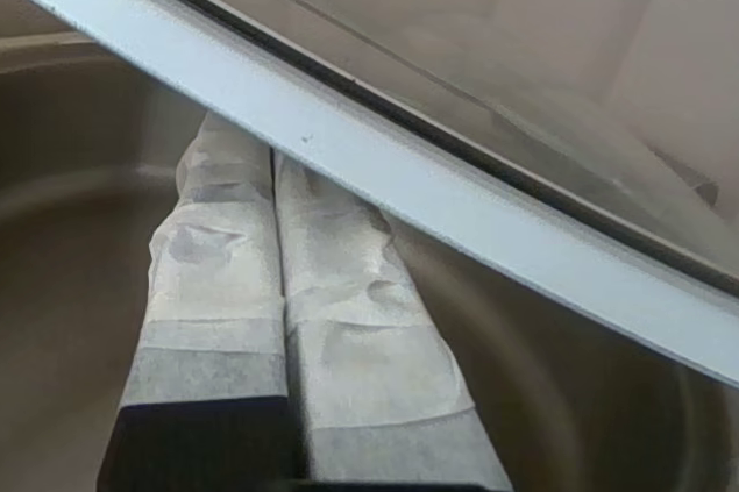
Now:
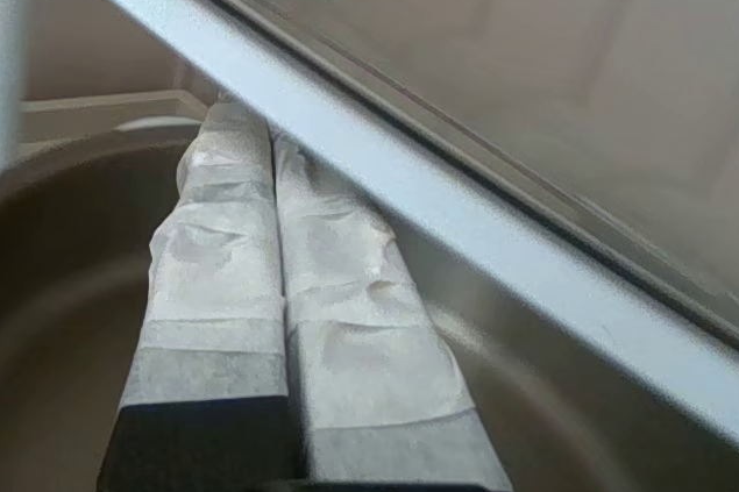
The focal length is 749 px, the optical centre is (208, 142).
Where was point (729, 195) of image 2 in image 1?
[632, 78]
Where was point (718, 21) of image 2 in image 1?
out of view
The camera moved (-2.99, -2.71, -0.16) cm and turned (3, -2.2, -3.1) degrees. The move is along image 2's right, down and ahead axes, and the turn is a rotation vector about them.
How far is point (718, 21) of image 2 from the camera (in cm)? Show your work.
In image 1: out of view, so can't triangulate
Depth ≈ 36.2 cm
